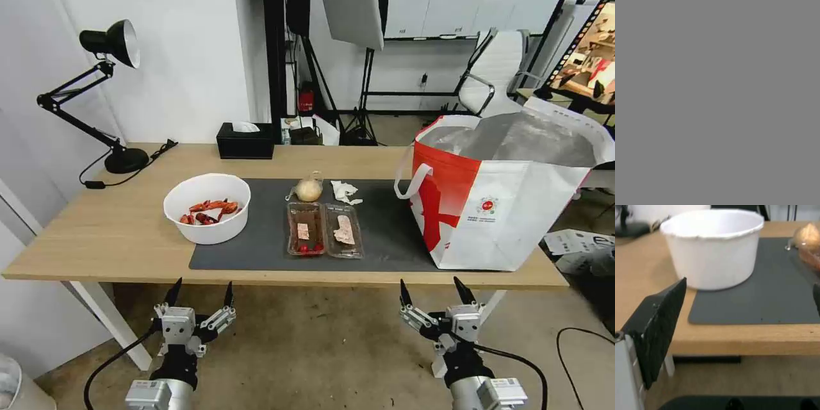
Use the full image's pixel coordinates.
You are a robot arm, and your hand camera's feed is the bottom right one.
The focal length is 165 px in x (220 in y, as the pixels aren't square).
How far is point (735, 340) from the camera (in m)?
0.259
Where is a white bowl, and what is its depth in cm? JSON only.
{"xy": [713, 247], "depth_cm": 30.3}
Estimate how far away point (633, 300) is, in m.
0.335
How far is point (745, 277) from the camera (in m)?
0.370
